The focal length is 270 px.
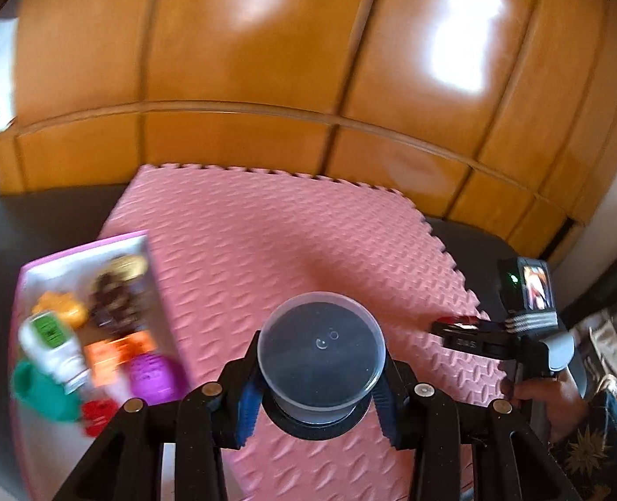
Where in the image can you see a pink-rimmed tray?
(77, 250)

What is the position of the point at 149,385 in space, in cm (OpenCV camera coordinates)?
(-12.0, 9.8, 15.7)

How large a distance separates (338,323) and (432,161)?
0.612m

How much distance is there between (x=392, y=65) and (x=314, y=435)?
562 millimetres

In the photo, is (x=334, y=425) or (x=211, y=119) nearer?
(x=334, y=425)

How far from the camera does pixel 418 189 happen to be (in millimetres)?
625

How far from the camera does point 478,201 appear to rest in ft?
2.214

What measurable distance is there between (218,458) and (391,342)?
275mm

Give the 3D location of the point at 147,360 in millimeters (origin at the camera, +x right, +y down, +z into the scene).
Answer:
(-121, 80, 163)

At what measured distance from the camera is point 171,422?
0.196 feet

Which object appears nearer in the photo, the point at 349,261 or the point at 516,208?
the point at 349,261

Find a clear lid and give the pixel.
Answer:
[321,351]

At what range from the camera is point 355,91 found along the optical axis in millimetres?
445

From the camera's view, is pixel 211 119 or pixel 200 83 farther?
pixel 211 119

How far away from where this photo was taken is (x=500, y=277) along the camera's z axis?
221 millimetres

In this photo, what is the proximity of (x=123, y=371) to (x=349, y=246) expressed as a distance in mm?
337

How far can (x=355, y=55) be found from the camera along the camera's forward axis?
0.395m

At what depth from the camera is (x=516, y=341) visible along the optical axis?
183mm

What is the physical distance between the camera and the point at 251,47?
0.359 metres

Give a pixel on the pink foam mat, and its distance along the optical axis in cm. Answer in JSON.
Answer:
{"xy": [275, 246], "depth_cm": 36.5}
